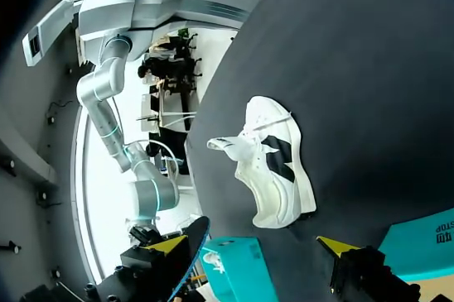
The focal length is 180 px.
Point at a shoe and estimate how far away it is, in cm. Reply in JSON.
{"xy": [266, 149], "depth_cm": 32.2}
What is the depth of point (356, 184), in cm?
25.6
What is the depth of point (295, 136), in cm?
33.5
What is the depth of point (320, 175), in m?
0.317
